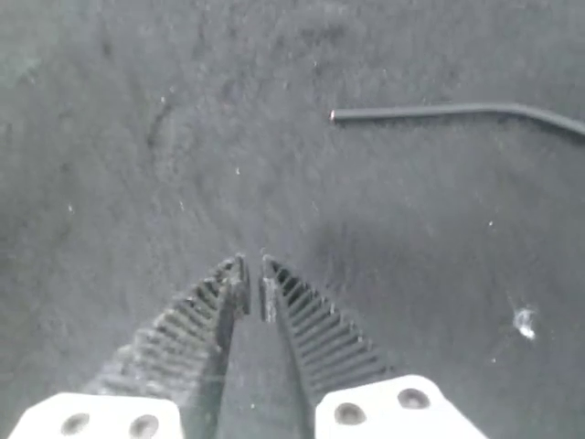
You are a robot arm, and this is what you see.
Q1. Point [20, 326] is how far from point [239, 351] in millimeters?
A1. roughly 85 mm

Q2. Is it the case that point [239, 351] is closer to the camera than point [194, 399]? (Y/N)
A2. N

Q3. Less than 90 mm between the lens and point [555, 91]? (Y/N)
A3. N

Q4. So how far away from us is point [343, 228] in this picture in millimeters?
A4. roughly 154 mm

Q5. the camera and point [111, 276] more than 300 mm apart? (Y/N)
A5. N

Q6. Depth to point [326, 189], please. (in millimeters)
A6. roughly 154 mm

